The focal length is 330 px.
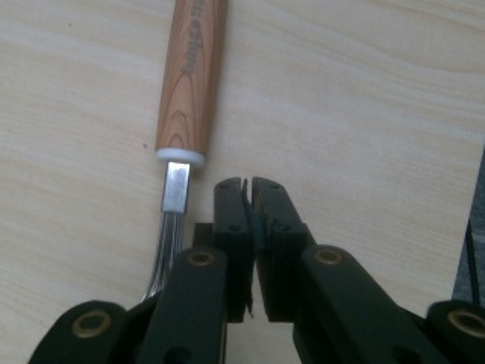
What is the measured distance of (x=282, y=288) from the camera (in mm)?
76

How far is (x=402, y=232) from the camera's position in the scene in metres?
0.15

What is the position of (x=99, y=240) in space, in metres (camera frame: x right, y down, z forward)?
(-0.067, 0.027, 0.149)

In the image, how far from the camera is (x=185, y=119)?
14.2 cm

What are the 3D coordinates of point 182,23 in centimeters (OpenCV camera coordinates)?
(-2.7, -7.2, 14.7)

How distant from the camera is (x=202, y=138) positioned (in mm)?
145

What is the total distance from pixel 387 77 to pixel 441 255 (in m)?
0.09

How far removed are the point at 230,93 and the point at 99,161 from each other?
71 millimetres

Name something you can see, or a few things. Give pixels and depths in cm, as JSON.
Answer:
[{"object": "wooden handle", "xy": [190, 77], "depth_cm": 14.4}]

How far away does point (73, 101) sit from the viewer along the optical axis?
155mm

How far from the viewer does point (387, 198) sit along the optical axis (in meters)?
0.15

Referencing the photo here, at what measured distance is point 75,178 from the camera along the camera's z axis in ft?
0.50

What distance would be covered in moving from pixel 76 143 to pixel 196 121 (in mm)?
61

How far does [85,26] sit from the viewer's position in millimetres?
160

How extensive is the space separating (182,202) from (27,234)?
0.257 ft
